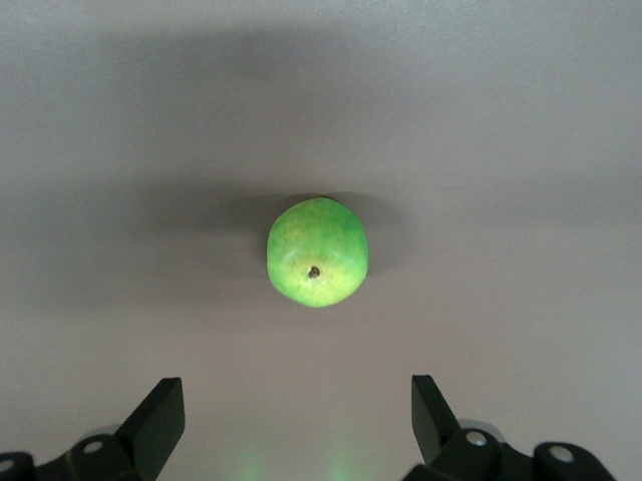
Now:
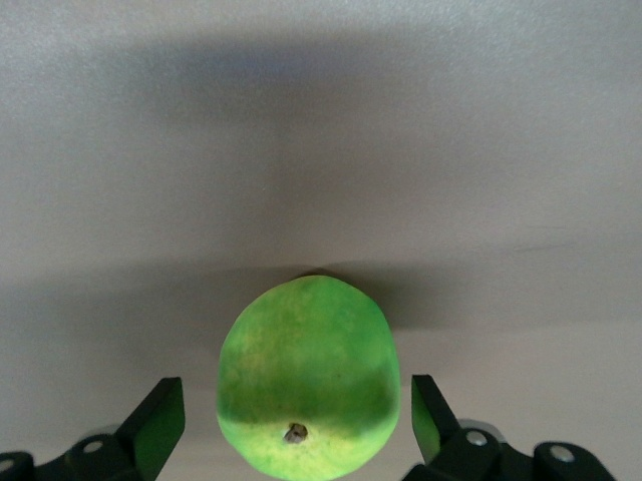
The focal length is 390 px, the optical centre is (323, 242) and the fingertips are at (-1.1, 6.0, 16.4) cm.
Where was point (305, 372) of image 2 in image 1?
[322, 237]
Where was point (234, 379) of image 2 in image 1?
[282, 243]
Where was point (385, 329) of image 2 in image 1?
[361, 228]
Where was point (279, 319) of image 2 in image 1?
[306, 214]
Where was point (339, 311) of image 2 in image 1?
[337, 213]
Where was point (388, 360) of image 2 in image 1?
[362, 240]
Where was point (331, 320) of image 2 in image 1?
[333, 216]
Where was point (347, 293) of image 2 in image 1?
[340, 206]
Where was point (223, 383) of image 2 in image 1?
[274, 247]
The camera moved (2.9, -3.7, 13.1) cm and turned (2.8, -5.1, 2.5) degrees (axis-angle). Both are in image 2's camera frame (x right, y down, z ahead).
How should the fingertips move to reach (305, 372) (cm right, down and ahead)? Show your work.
Same point in image 1: (322, 237)
Lens distortion: small
Corrected for the turn = (322, 237) rotated by (-2.8, 5.1, -2.5) degrees = (357, 255)
Parallax in y = 255 - 372 = -117 px
Pixels from centre = 255 - 242 = 13 px
Depth = (focal length * move down - pixels from centre * move ahead) / parallax = (390 * (-3.7) - 13 * 13.1) / (-117) = (-1443 - 170.3) / (-117) = -1613.3 / (-117) = 13.8 cm
Right of the camera = (x - centre x) * depth / focal length = (305 - 323) * 13.8 / 390 = -0.6 cm
Down from the camera = (y - centre y) * depth / focal length = (372 - 242) * 13.8 / 390 = 4.6 cm
From the fingertips = (right, down, depth) - fingertips = (-0.6, 4.6, 13.8) - (-1.1, 6.0, 16.4) = (0.5, -1.4, -2.6) cm
Would closing now pinch that exact spot? maybe
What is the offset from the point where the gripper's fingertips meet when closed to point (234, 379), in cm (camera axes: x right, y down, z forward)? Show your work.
Same point in image 1: (282, 243)
Lens distortion: small
Corrected for the turn = (282, 243) rotated by (-2.8, 5.1, -2.5) degrees = (317, 263)
Parallax in y = 263 - 379 = -116 px
Pixels from centre = 263 - 242 = 21 px
Depth = (focal length * move down - pixels from centre * move ahead) / parallax = (390 * (-3.7) - 21 * 13.1) / (-116) = (-1443 - 275.1) / (-116) = -1718.1 / (-116) = 14.8 cm
Right of the camera = (x - centre x) * depth / focal length = (234 - 323) * 14.8 / 390 = -3.4 cm
Down from the camera = (y - centre y) * depth / focal length = (379 - 242) * 14.8 / 390 = 5.2 cm
From the fingertips = (right, down, depth) - fingertips = (-3.4, 5.2, 14.8) - (-1.1, 6.0, 16.4) = (-2.3, -0.8, -1.6) cm
Would closing now pinch that exact spot? maybe
